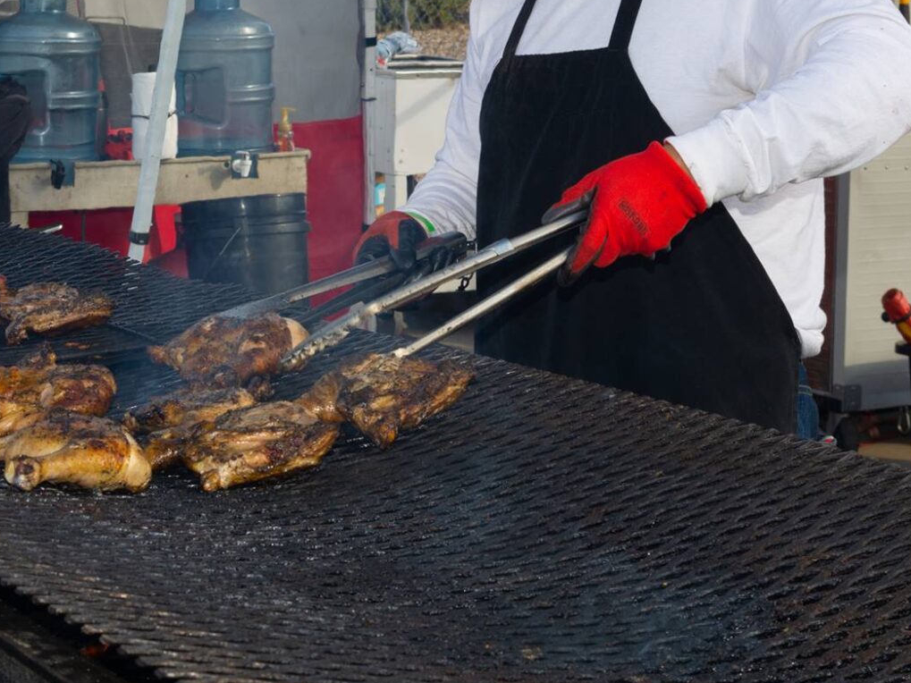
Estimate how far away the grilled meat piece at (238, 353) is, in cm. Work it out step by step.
Edges: (148, 351), (303, 340)
Actual size ≈ 25.3 cm
Apparent size = sqrt((303 - 148)^2 + (351 - 340)^2) = 155 px
Focal length ≈ 1650 px
Distance = focal length * actual size / apparent size = 1650 * 25.3 / 155 = 269.3 cm
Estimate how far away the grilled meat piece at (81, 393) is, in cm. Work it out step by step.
Edges: (43, 382), (116, 393)
Actual size ≈ 11.3 cm
Apparent size = sqrt((116 - 43)^2 + (393 - 382)^2) = 74 px
Distance = focal length * actual size / apparent size = 1650 * 11.3 / 74 = 252.0 cm
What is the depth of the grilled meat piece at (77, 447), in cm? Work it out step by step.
Edges: (3, 461), (150, 462)
Actual size ≈ 19.6 cm
Apparent size = sqrt((150 - 3)^2 + (462 - 461)^2) = 147 px
Distance = focal length * actual size / apparent size = 1650 * 19.6 / 147 = 220.0 cm
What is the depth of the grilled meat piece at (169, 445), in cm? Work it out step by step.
Edges: (141, 444), (206, 425)
Actual size ≈ 9.6 cm
Apparent size = sqrt((206 - 141)^2 + (444 - 425)^2) = 68 px
Distance = focal length * actual size / apparent size = 1650 * 9.6 / 68 = 232.9 cm
